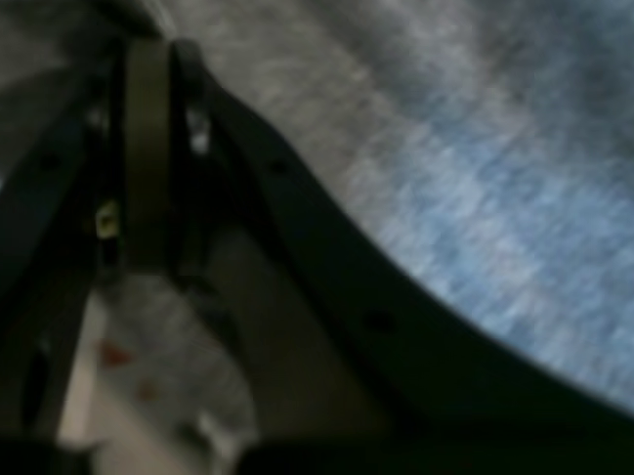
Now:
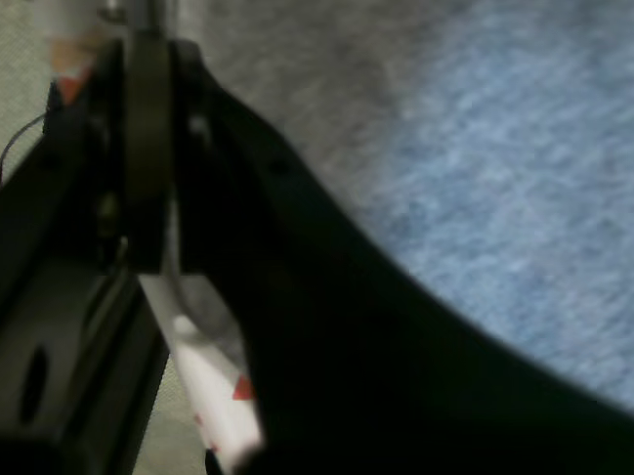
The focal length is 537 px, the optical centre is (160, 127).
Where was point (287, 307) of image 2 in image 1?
on the gripper
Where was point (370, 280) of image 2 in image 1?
on the gripper
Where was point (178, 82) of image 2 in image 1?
on the gripper
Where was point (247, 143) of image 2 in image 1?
on the gripper
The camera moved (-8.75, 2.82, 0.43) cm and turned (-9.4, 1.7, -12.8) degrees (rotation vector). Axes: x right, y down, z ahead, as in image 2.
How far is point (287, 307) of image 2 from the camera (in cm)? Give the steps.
Match in image 1: it moves with the camera, so can't triangulate
Depth by eye ≈ 6.7 cm
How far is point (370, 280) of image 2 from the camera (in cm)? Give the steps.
Match in image 1: it moves with the camera, so can't triangulate
Depth by eye ≈ 6.2 cm
